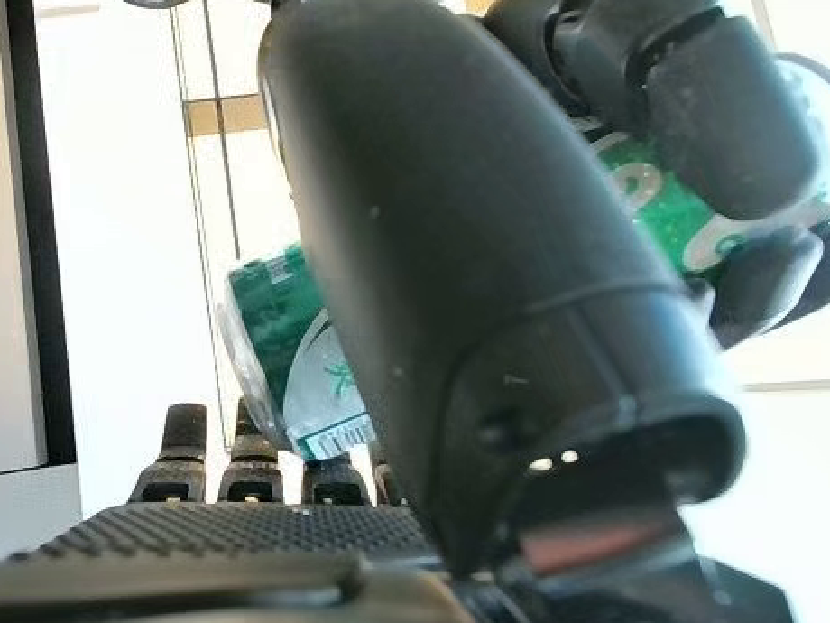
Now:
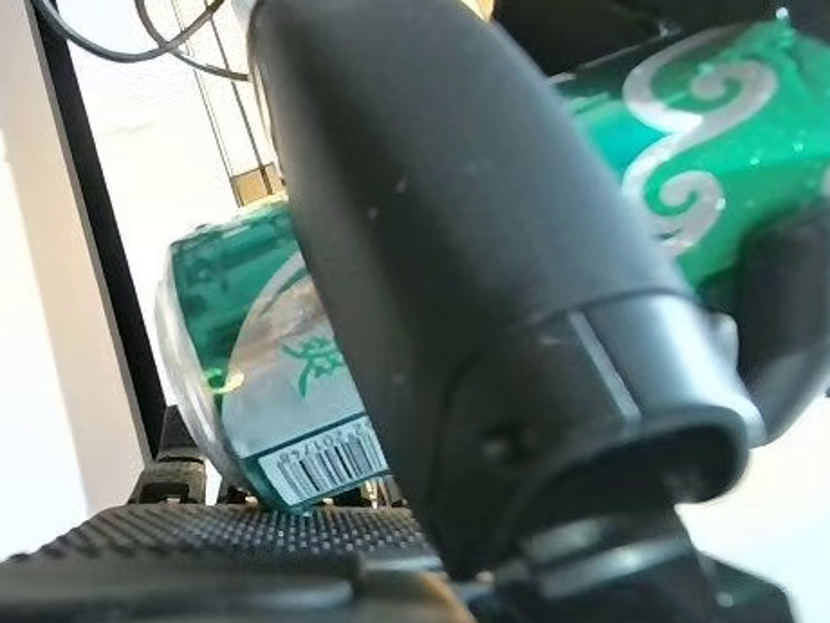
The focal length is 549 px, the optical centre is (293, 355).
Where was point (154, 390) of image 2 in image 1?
[55, 290]
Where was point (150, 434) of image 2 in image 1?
[44, 332]
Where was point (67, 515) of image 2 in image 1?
out of view
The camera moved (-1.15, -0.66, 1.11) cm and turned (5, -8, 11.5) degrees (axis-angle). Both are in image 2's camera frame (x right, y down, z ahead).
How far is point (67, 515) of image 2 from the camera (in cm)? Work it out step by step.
Same point in image 1: out of view, so can't triangulate
Depth ≈ 31.7 cm
